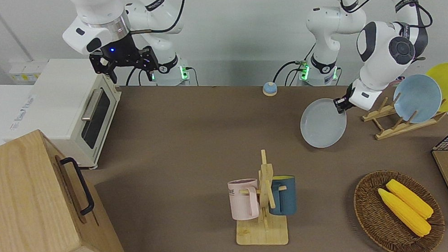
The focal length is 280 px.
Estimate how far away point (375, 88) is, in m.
0.777
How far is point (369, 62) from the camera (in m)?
0.748
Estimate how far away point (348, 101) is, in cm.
90.6
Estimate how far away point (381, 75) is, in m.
0.727
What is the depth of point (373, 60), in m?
0.732
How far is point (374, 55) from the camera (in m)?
0.729
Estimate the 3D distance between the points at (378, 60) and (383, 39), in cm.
5.3
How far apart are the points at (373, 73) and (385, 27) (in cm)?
12.2
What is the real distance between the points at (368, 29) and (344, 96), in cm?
22.2
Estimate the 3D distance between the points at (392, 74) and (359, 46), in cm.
13.3
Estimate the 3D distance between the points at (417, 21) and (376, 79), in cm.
20.2
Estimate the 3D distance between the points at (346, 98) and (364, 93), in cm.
10.0
